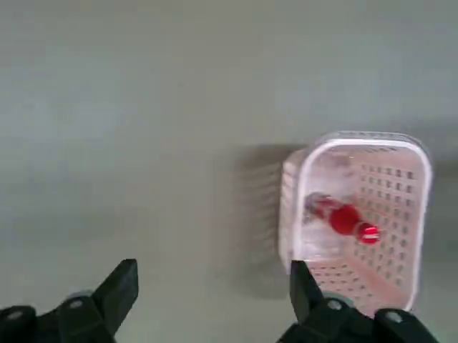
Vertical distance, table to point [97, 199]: 0.00 m
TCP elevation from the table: 0.38 m
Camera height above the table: 0.52 m
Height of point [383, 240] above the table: 0.09 m
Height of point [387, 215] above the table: 0.09 m
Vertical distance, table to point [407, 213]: 0.13 m
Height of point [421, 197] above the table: 0.16 m
